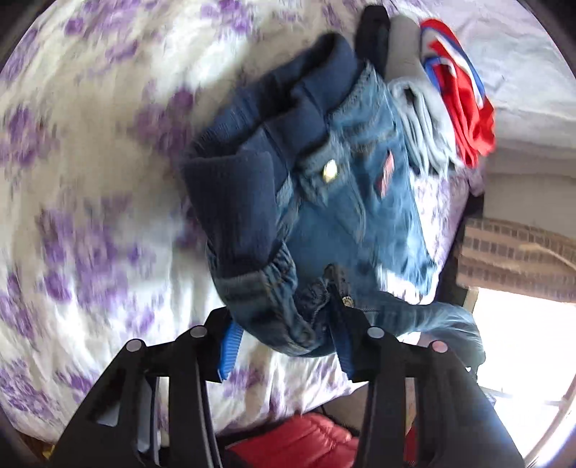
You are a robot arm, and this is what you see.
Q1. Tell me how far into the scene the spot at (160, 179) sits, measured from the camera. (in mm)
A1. Maybe 110 mm.

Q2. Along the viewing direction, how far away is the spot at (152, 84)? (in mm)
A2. Depth: 87 mm.

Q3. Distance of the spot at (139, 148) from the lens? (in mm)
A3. Its depth is about 94 mm.

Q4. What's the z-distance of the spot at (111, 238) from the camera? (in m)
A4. 0.095 m.

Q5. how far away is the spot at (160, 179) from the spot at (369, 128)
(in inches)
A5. Around 6.8 in.

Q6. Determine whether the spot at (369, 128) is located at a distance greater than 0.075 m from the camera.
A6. yes

